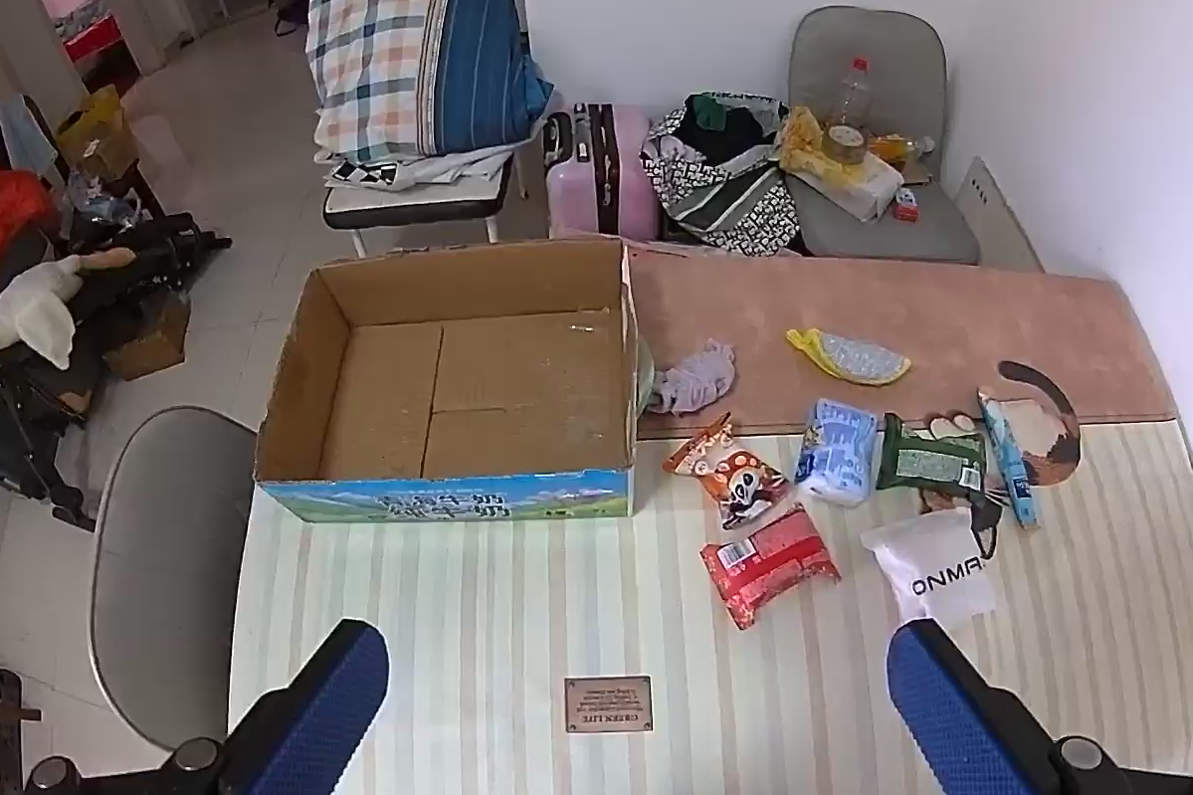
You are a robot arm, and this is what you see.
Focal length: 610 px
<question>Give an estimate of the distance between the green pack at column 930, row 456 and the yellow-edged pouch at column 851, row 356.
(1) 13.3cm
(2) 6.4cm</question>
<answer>(1)</answer>
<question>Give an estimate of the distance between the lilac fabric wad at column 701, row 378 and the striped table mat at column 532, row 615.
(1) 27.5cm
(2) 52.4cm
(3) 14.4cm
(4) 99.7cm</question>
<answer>(1)</answer>
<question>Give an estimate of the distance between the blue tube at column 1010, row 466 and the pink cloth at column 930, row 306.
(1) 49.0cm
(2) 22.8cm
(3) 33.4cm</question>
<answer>(2)</answer>
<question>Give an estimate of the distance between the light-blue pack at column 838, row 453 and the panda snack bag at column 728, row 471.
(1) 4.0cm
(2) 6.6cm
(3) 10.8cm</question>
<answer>(3)</answer>
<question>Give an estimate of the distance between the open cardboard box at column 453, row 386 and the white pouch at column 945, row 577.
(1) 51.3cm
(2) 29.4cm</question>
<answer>(1)</answer>
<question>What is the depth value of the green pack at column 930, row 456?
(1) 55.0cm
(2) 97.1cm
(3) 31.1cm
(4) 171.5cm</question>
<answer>(1)</answer>
